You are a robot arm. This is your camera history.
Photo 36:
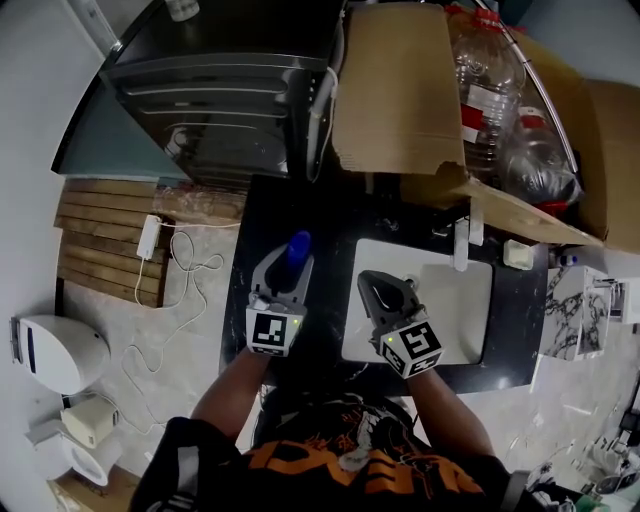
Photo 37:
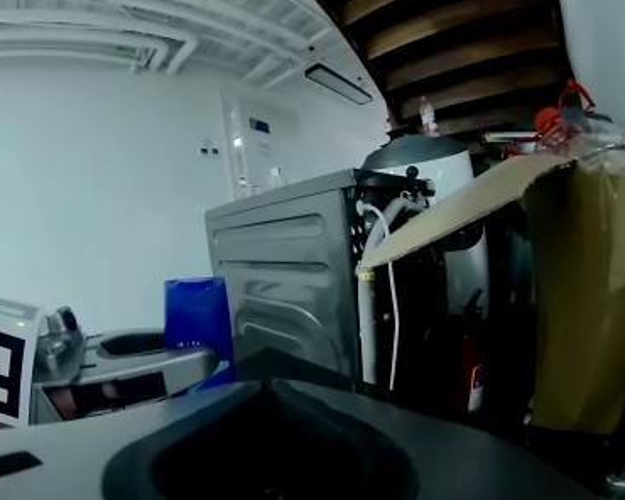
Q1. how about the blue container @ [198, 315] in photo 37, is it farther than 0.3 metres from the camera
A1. no

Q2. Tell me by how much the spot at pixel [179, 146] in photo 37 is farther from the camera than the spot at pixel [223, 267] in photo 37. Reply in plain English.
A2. Roughly 1.09 metres farther from the camera.

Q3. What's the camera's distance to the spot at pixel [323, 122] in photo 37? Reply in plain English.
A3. Estimated at 3.05 metres.

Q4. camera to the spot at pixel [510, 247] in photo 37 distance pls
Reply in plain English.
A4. Around 1.02 metres.

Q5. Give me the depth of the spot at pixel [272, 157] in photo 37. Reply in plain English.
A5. The camera is 2.43 metres from the spot at pixel [272, 157] in photo 37.

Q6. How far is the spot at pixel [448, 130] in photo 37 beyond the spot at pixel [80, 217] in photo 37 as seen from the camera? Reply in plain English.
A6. Around 0.54 metres, I think.

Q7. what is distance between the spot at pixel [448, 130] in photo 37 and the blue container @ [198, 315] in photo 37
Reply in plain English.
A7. 2.22 metres or so.

